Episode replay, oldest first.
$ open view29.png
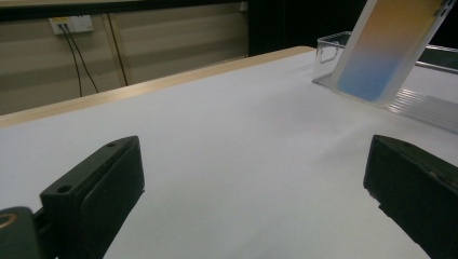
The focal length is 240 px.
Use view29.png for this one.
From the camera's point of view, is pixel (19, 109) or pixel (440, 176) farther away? Pixel (19, 109) is further.
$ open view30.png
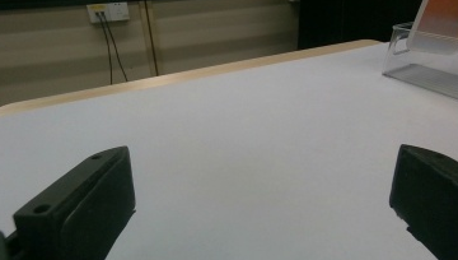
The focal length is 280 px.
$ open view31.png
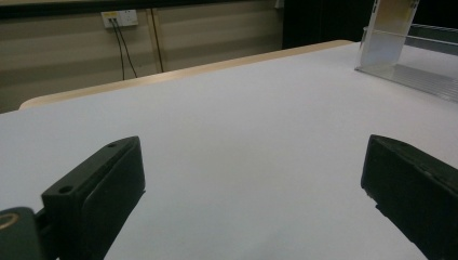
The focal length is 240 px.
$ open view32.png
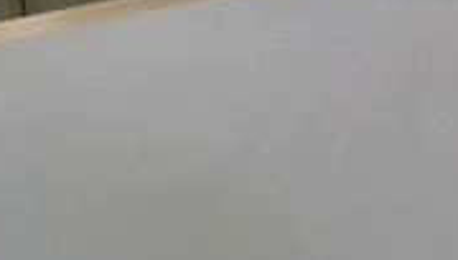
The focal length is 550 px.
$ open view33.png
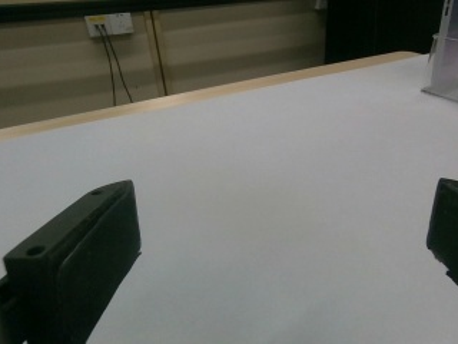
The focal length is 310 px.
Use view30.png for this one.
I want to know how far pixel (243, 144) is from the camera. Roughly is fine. About 28 cm.
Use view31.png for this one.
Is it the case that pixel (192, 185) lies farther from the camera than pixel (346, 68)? No.
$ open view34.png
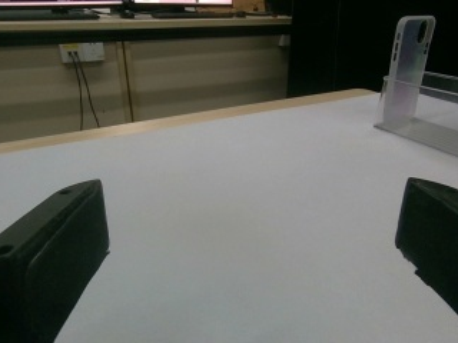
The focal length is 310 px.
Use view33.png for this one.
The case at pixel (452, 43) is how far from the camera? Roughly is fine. The camera is 35 cm from the case at pixel (452, 43).
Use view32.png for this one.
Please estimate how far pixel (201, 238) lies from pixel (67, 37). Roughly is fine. Looks like 23 cm.
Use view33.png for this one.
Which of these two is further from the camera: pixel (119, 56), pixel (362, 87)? Pixel (119, 56) is further away.
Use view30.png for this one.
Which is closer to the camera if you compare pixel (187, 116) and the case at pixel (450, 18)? Going with pixel (187, 116).
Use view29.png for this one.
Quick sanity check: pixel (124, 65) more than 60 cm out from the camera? Yes.
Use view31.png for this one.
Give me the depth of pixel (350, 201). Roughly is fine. About 19 cm from the camera.
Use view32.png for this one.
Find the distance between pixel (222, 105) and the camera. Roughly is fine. Maybe 32 cm.
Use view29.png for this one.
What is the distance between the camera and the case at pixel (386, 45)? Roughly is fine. Estimated at 22 cm.
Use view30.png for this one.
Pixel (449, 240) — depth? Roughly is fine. 7 cm or so.
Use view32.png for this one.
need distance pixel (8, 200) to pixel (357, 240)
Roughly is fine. Roughly 15 cm.
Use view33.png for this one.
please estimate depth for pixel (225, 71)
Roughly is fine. 161 cm.
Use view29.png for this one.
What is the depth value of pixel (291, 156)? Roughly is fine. Its depth is about 25 cm.
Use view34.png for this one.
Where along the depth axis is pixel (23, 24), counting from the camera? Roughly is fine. About 104 cm from the camera.
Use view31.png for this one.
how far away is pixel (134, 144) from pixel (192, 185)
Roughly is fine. It comes to 13 cm.
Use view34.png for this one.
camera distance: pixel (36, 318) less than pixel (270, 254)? Yes.
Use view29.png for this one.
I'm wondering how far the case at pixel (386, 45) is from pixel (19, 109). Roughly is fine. They're about 148 cm apart.
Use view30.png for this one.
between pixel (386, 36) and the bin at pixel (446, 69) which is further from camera Pixel (386, 36) is further away.
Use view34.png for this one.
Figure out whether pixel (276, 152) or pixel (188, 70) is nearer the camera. Closer: pixel (276, 152)
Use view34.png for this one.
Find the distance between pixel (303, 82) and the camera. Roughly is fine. 146 cm, roughly.
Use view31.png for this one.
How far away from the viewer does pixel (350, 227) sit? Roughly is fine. 17 cm.
